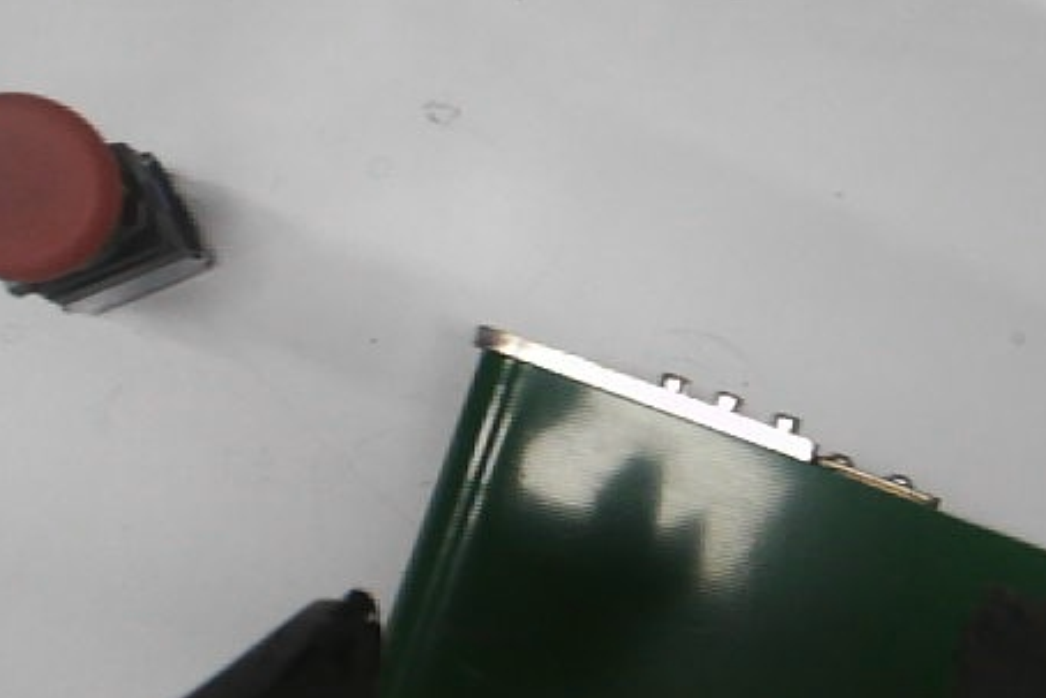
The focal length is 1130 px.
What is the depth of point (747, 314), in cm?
33.0
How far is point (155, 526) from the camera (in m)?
0.30
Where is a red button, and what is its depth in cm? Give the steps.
Pixel: (26, 171)
Endpoints: (31, 95), (31, 282)
Span in pixels = 282 − 95 = 187 px
Physical span ≈ 3.7 cm
Depth = focal length × physical span ÷ span in pixels = 1130 × 3.7 ÷ 187 = 22.4 cm
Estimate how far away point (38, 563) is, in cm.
29.8
